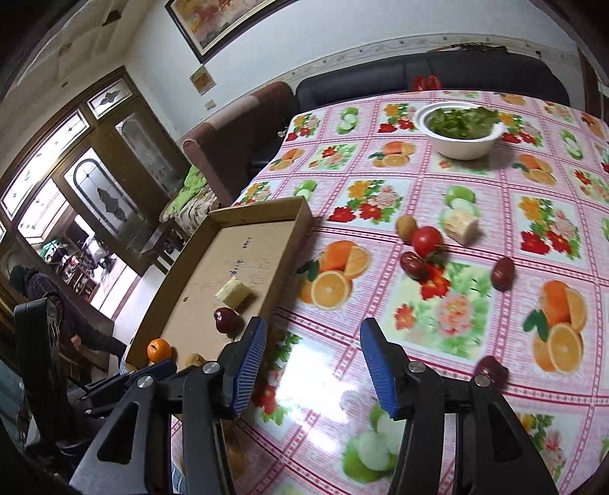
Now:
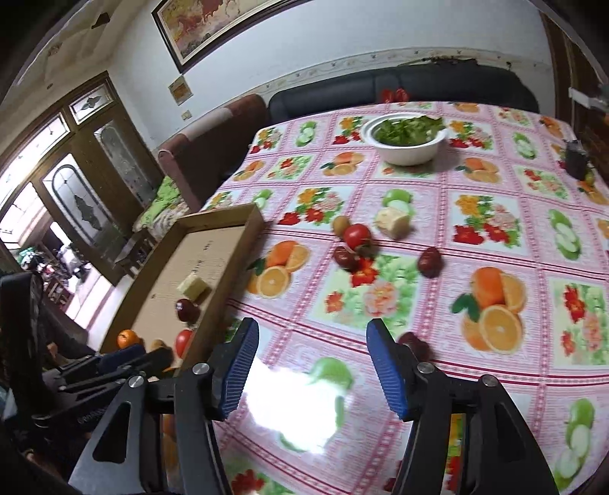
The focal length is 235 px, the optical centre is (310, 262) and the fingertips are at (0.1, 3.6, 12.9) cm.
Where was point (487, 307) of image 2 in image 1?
[554, 325]
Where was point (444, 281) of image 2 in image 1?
[516, 296]
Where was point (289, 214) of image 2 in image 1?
[340, 209]
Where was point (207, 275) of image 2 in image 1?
[248, 279]
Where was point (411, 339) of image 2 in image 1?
[492, 364]
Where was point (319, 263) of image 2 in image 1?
[383, 270]
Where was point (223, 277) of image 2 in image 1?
[273, 283]
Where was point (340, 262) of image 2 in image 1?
[408, 269]
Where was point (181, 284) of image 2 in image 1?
[220, 290]
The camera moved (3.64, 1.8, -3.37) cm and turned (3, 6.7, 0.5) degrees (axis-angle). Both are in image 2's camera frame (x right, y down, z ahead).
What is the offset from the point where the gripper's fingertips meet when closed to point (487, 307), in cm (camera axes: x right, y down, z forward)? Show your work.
In image 1: (554, 325)
Lens distortion: too large to triangulate
Depth by eye ≈ 16.5 cm
Right of the camera ≈ 15.9 cm
Down from the camera ≈ 4.0 cm
Offset = (right, down, depth) - fingertips = (15.9, 4.0, 16.5) - (0.1, 3.6, 12.9) = (15.8, 0.4, 3.6) cm
If I closed now, would that point be between the fingertips? no
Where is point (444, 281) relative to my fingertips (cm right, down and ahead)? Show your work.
In image 1: (516, 296)
Lens distortion: too large to triangulate
Depth by eye ≈ 19.9 cm
Right of the camera ≈ 12.9 cm
Down from the camera ≈ 1.9 cm
Offset = (right, down, depth) - fingertips = (12.9, 1.9, 19.9) - (0.1, 3.6, 12.9) = (12.8, -1.7, 7.0) cm
If I closed now, would that point be between the fingertips? no
